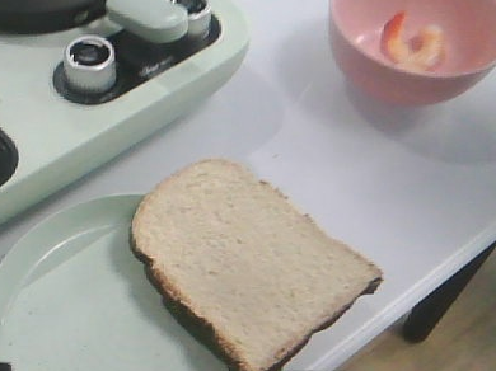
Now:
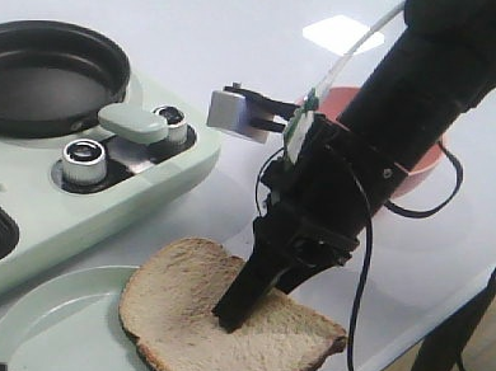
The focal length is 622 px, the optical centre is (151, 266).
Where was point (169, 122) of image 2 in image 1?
[190, 12]
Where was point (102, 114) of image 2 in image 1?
[110, 4]
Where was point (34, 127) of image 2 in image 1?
[33, 23]
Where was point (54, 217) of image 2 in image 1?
[57, 134]
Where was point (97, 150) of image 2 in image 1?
[104, 51]
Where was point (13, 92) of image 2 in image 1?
out of view
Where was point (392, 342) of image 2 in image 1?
[434, 273]
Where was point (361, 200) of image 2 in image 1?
moved
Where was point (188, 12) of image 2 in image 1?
out of view
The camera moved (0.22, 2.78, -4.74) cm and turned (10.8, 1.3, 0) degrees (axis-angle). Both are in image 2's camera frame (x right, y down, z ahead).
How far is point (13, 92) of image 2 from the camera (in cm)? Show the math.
Same point in image 1: out of view, so can't triangulate
Depth by eye ≈ 56.0 cm
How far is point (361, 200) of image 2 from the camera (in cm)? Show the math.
Same point in image 1: it moved, so can't triangulate
Depth by eye ≈ 36.7 cm
